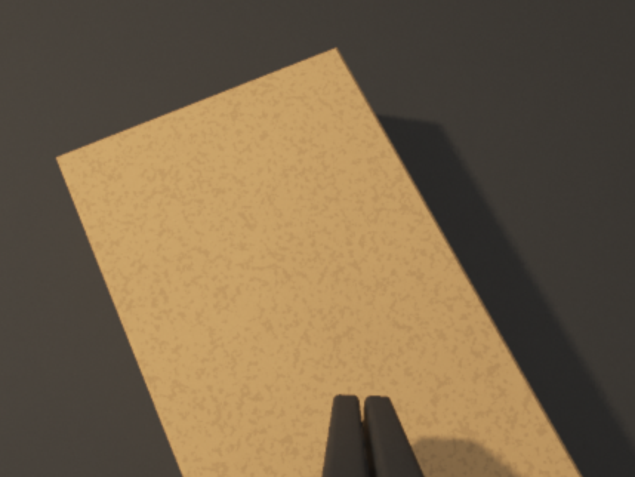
distance from camera to the box at (304, 298): 14.1 centimetres
the point at (363, 179) compared to the point at (472, 233), nearer: The point at (363, 179)
depth of the point at (557, 338): 17.0 centimetres
the point at (98, 245) z-depth: 14.3 centimetres
range to the point at (557, 377): 16.7 centimetres
the point at (490, 102) distance from lens: 19.1 centimetres
depth at the point at (56, 405): 15.9 centimetres
dist the point at (98, 245) to the box at (304, 298): 4.3 centimetres
